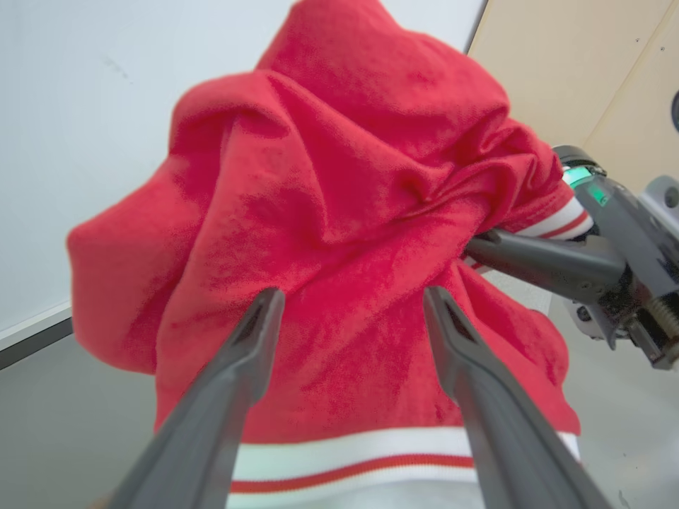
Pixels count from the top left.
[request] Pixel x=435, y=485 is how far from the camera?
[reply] 10.6 cm
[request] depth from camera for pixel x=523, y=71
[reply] 127.9 cm
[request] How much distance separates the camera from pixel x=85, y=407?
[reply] 54.0 cm
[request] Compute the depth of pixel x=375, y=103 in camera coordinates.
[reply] 11.6 cm
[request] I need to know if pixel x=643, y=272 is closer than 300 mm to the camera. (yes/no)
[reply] yes
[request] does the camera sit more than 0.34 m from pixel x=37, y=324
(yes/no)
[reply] yes
